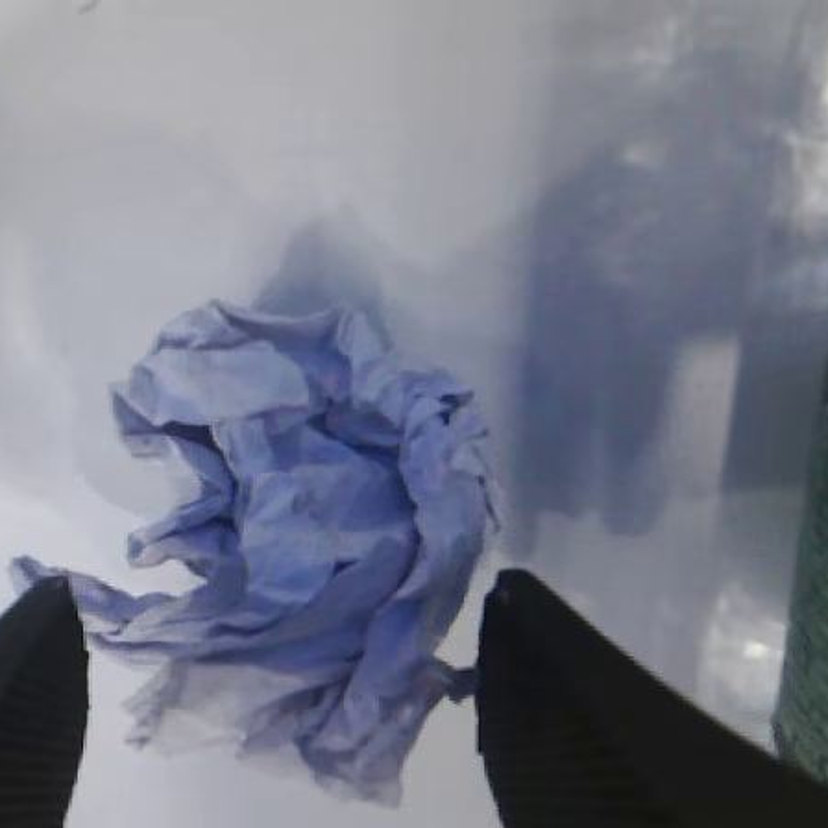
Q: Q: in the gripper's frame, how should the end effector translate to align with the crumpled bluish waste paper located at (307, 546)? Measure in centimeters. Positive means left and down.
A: (-0.4, -1.0)
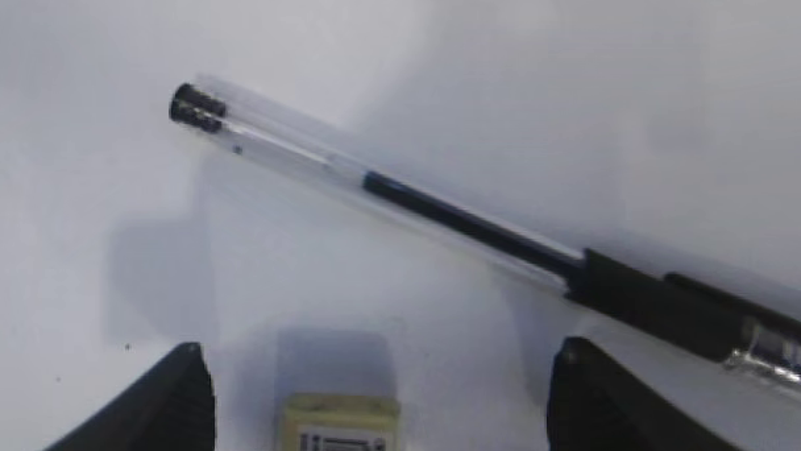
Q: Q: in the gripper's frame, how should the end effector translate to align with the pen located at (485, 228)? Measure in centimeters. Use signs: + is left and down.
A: (-2.1, -2.1)
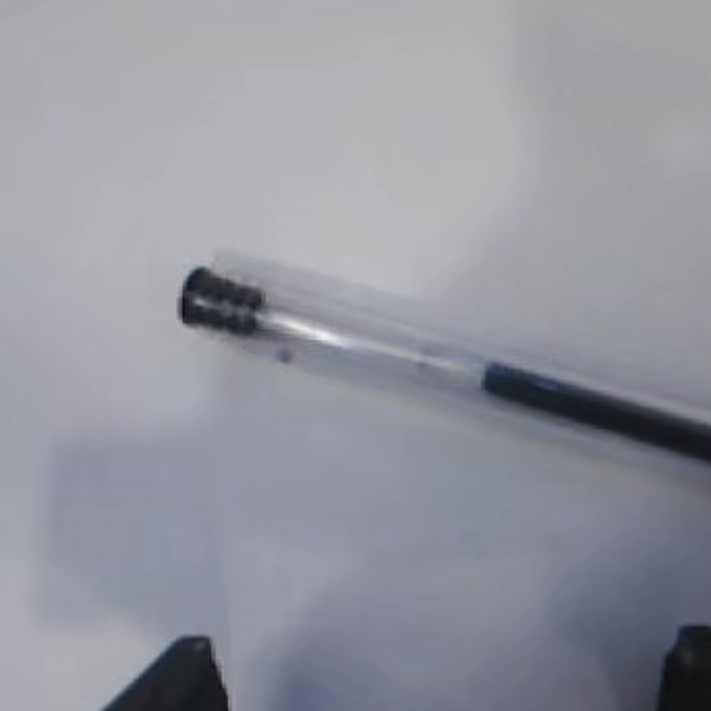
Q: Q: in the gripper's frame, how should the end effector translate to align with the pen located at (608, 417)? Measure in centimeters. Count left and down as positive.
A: (-2.2, -2.5)
